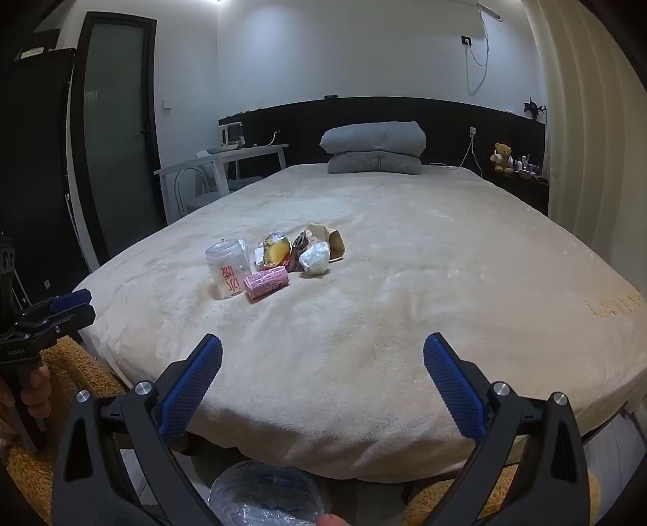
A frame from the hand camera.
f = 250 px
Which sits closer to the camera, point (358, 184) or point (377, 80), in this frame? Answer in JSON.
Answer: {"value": "point (358, 184)"}
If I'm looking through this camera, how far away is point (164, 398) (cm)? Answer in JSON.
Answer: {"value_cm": 6.3}
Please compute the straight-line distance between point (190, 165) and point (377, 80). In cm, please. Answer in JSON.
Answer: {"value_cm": 156.7}
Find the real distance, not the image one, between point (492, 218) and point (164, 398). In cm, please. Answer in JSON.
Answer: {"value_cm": 79.2}
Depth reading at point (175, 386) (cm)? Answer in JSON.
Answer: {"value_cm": 7.0}
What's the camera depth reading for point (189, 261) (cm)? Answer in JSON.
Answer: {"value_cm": 47.4}
